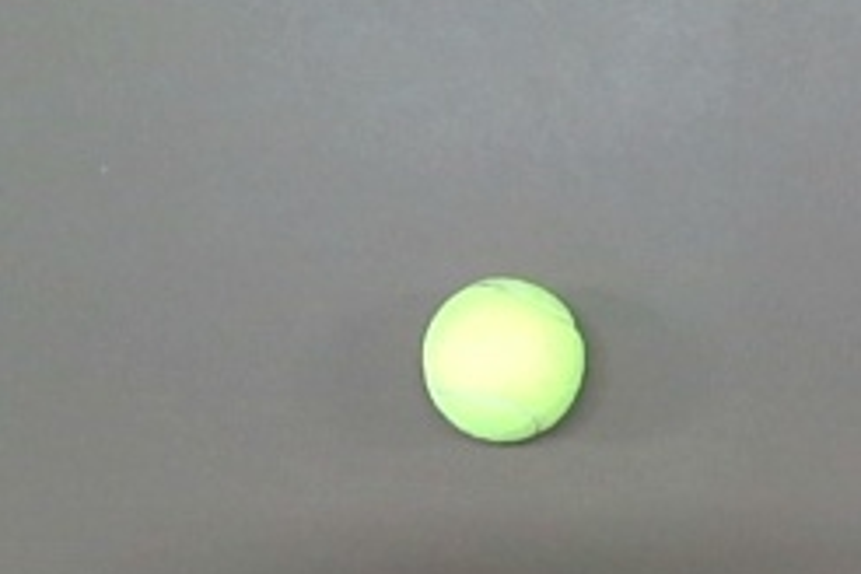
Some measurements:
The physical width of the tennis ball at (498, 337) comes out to 0.06 m.
